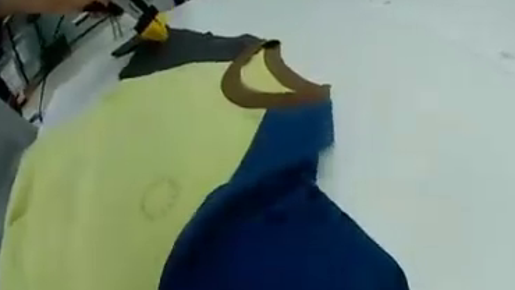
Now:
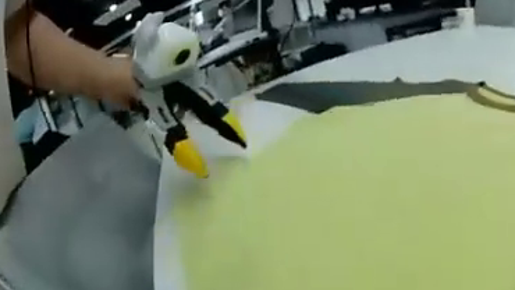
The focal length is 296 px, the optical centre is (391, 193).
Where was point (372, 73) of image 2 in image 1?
[230, 7]
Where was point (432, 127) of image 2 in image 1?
[206, 90]
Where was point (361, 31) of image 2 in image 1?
out of view
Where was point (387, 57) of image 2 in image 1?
out of view
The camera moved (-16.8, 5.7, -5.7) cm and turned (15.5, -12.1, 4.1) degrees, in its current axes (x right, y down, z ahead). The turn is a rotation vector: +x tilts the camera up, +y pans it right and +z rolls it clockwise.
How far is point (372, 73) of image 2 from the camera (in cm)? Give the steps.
In image 1: (230, 7)
Lens distortion: too large to triangulate
Estimated depth ~ 56.7 cm
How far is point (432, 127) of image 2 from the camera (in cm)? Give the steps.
In image 1: (206, 90)
Lens distortion: too large to triangulate
Estimated depth ~ 32.5 cm
